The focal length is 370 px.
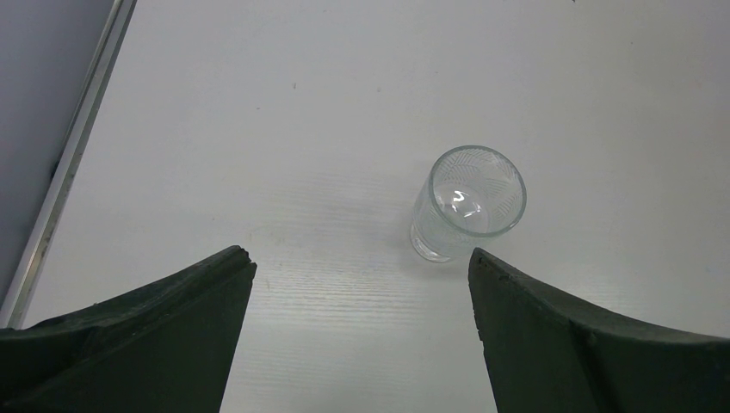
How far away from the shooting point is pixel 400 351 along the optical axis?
1.054 ft

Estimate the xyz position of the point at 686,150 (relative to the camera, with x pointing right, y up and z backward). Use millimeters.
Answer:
(351, 67, -409)

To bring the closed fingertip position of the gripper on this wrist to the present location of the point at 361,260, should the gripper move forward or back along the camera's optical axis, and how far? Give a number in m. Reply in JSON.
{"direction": "forward", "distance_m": 0.196}

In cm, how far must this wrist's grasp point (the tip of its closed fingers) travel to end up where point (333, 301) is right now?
19.5

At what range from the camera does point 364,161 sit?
380 millimetres

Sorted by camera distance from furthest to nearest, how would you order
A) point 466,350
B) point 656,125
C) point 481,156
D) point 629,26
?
point 629,26, point 656,125, point 466,350, point 481,156

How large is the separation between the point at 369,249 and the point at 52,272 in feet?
0.922

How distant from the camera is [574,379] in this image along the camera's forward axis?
0.069m

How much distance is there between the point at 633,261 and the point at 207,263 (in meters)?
0.394

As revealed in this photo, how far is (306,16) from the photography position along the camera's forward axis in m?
0.439

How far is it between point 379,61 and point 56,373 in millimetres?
418

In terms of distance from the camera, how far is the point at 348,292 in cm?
33.5

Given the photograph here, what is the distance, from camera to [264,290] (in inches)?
13.04

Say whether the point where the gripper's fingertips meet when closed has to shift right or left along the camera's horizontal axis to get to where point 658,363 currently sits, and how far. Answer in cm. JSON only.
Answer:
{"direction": "right", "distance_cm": 4.3}

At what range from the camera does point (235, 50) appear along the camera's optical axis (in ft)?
1.368

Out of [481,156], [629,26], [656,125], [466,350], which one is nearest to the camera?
[481,156]

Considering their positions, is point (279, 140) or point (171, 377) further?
point (279, 140)

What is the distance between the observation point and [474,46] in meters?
0.440

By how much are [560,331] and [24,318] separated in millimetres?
413

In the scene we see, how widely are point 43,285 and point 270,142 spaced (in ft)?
0.770

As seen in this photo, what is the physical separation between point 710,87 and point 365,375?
516 mm

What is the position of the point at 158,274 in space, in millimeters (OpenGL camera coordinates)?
(-188, -57, -330)

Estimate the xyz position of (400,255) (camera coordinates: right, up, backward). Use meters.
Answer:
(0.029, -0.041, -0.349)

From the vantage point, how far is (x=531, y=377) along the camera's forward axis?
0.289ft

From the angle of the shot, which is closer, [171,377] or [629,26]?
[171,377]

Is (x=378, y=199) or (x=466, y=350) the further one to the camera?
(x=378, y=199)

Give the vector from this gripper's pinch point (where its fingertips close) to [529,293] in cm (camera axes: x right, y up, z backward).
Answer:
(4.5, -0.4, 5.6)
